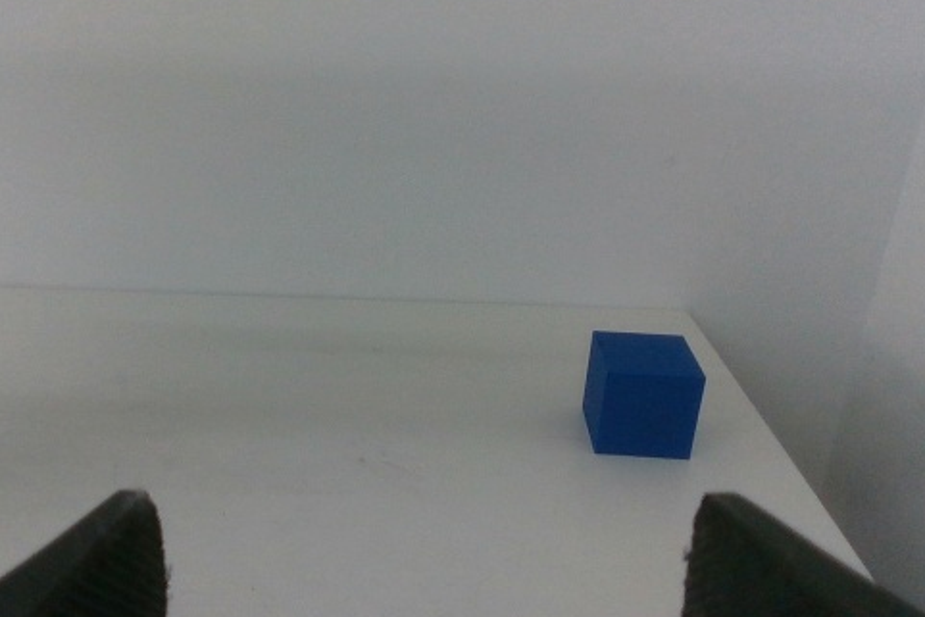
Which direction and how far sideways to align the fingertips with the blue cube? The left-right offset of the blue cube with respect to the end effector is 0.134 meters to the right.
Would the blue cube remain out ahead of the end effector after it moves 0.2 meters forward? Answer yes or no. Yes
